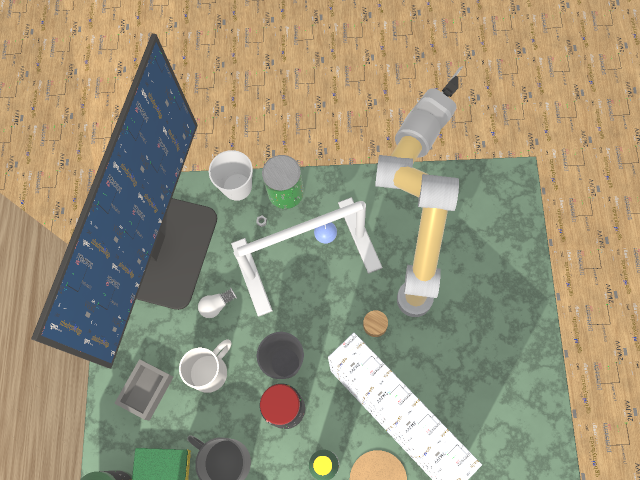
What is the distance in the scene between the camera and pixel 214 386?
4.095ft

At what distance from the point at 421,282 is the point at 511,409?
31.6 centimetres

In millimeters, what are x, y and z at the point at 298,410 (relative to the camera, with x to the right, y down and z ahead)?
(-37, 290, 1156)

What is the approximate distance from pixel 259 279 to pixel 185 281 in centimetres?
14.7

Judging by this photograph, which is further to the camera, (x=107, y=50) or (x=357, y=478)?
(x=107, y=50)

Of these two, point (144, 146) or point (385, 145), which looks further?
point (385, 145)

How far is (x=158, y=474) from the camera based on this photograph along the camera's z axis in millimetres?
1219

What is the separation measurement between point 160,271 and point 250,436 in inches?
14.50

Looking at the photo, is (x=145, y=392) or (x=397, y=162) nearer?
(x=397, y=162)

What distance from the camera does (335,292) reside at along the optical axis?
4.390 feet

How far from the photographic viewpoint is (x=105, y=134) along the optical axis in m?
2.463

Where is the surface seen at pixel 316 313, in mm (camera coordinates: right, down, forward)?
(-7, 143, 1327)

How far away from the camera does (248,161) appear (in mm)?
1342

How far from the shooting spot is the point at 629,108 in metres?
2.410

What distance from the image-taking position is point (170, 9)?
261.7cm

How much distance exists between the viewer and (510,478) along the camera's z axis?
1.220 meters

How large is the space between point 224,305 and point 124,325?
189 millimetres
